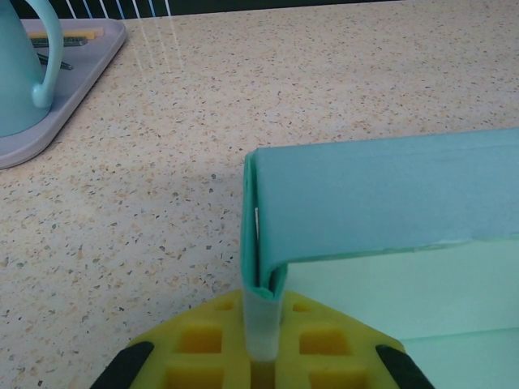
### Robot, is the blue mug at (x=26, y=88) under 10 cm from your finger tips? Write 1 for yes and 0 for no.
0

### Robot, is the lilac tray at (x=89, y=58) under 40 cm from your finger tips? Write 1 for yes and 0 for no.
1

